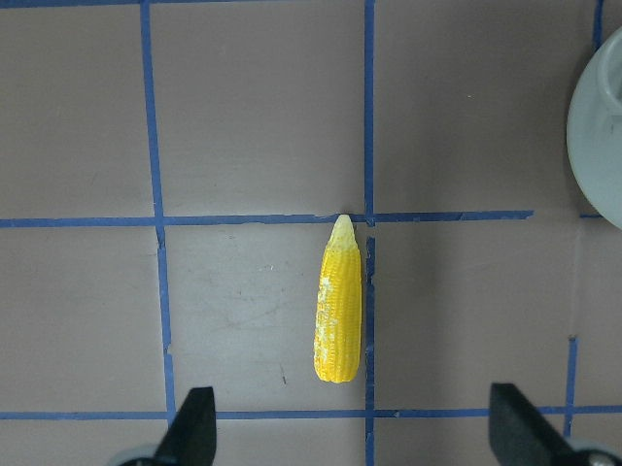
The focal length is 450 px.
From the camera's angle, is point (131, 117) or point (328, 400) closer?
point (131, 117)

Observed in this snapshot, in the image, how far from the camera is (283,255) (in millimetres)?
514

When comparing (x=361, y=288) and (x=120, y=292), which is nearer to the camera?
(x=361, y=288)

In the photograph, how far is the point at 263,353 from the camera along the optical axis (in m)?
0.53

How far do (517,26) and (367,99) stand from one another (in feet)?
0.57

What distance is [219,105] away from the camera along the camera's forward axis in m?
0.49

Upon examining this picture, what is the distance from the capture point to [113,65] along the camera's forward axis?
0.48m

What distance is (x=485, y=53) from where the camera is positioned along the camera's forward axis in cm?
47.8

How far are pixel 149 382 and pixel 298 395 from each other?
0.18 m

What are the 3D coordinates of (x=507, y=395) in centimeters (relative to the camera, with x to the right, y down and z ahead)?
(5.7, 4.9, 13.4)

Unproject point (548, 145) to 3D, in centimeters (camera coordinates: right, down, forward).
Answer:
(25.6, -9.6, 49.3)

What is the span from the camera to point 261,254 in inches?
20.24

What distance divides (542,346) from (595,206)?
0.17 meters

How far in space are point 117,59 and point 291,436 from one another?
47.7 centimetres

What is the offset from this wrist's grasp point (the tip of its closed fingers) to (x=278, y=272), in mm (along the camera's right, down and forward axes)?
(-54, -12, 357)

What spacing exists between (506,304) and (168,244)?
1.297ft

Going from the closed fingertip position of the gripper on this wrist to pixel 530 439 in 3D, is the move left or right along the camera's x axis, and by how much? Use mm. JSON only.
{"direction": "right", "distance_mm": 44}

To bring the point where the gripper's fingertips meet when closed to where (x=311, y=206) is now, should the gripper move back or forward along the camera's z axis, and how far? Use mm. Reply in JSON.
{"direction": "forward", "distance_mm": 345}

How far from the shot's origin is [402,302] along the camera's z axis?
52.2cm

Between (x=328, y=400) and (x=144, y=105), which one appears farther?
(x=328, y=400)

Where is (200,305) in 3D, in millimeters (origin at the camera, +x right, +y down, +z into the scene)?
(-133, 85, 523)

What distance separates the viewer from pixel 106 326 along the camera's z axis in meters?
0.53

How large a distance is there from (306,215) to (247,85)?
154 millimetres

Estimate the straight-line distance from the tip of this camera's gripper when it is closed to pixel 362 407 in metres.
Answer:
0.41

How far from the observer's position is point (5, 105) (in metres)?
0.49
